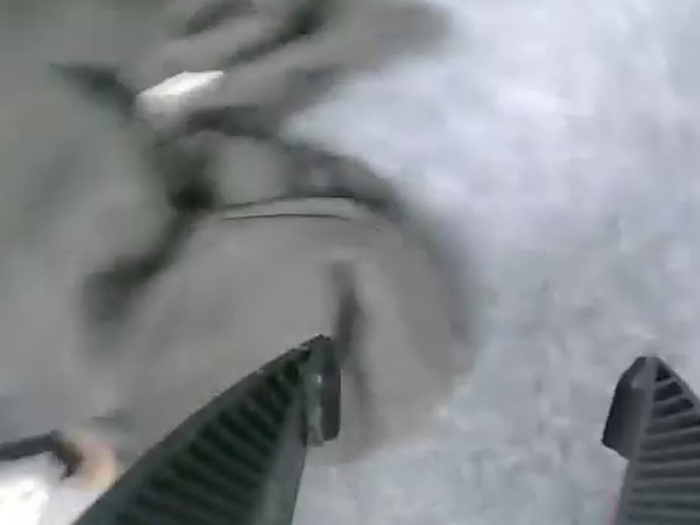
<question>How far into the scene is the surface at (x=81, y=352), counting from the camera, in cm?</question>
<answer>24.8 cm</answer>
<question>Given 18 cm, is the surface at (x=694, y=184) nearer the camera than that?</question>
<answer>no</answer>
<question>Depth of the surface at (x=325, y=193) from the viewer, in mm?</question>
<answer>243 mm</answer>
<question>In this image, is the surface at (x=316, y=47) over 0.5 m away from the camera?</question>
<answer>no</answer>
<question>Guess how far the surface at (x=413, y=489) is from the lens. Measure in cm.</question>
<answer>27.6 cm</answer>
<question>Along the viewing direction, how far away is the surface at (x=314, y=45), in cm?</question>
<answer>23.4 cm</answer>
